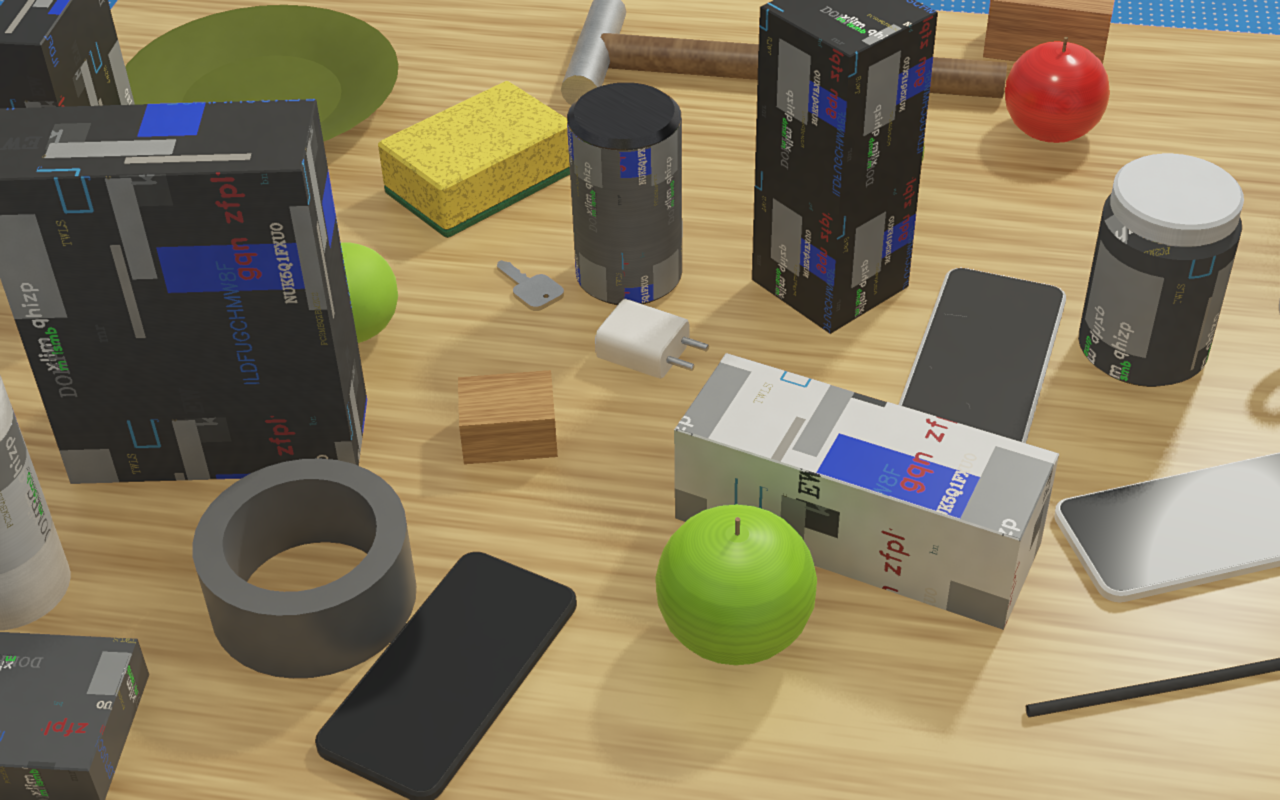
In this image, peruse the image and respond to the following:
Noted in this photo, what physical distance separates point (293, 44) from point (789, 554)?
2.122 feet

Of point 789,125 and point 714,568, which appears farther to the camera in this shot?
point 789,125

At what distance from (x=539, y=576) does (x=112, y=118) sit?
311 mm

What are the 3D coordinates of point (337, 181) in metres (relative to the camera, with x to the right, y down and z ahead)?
(-0.201, -0.145, 1.174)

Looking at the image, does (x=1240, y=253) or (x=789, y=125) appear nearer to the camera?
(x=789, y=125)

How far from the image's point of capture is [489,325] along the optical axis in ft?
3.486

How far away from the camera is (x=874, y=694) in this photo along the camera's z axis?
0.855 metres

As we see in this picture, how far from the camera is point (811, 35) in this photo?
93.6 cm

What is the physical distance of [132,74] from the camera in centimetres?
124.0

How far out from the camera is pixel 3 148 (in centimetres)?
84.9

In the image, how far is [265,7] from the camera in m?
1.300

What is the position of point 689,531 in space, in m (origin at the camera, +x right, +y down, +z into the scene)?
(0.024, 0.063, 0.846)

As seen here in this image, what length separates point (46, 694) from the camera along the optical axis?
82.8 cm

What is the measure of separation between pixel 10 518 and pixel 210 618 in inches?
4.23

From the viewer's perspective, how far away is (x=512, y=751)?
0.834m

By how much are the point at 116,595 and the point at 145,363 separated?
12.1 cm
